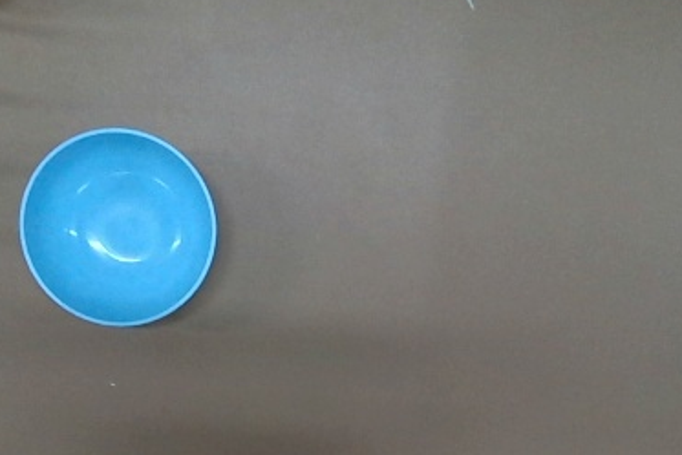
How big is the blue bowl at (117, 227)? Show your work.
Physical span ≈ 13.7 cm
Edges: (19, 227), (218, 227)
Span in the image = 218 - 19 = 199 px
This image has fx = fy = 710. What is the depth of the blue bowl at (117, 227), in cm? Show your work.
Depth = focal length · physical span / span in the image = 710 · 13.7 / 199 = 48.9 cm
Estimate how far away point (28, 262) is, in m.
0.488
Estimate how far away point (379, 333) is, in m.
0.549
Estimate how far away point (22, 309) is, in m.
0.544
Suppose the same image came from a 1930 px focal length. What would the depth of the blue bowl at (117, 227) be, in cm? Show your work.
Depth = focal length · physical span / span in the image = 1930 · 13.7 / 199 = 132.9 cm
